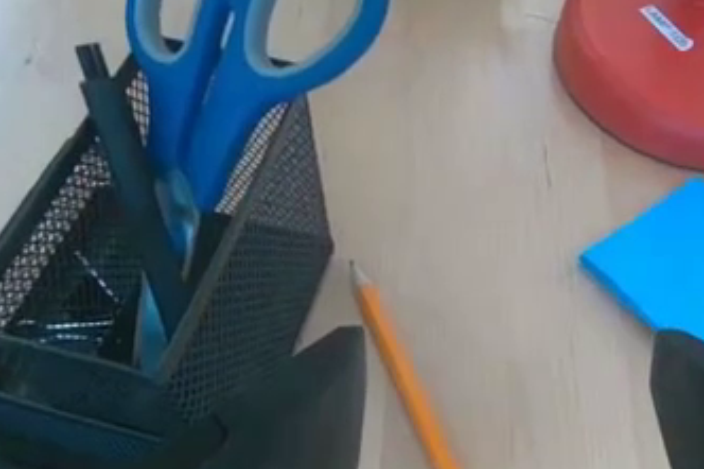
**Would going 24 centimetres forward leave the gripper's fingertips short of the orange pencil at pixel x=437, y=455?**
No.

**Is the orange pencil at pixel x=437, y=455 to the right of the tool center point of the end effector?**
No.

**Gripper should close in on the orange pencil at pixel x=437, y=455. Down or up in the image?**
Down.

